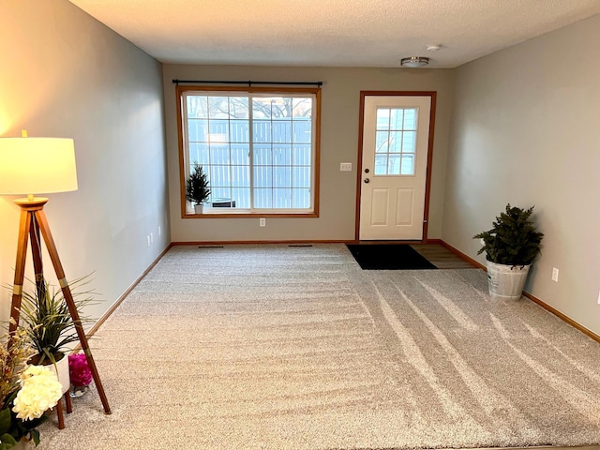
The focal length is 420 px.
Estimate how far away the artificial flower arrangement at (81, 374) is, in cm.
224.8
